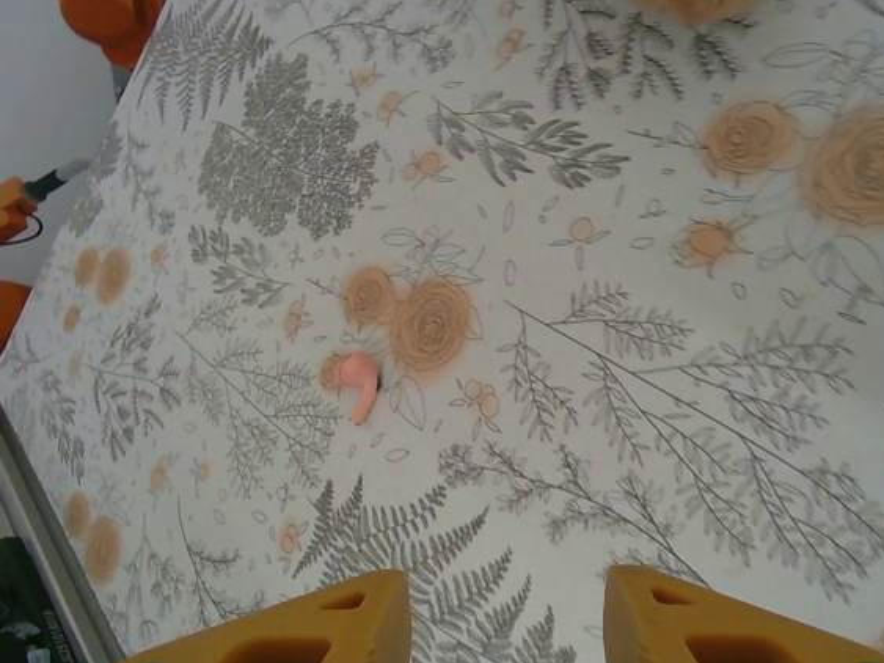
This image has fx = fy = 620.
Relative to my fingers, the salmon-pink earbud is on my left.
Looking down the gripper's axis, the fingertips are behind the salmon-pink earbud by 176 millimeters.
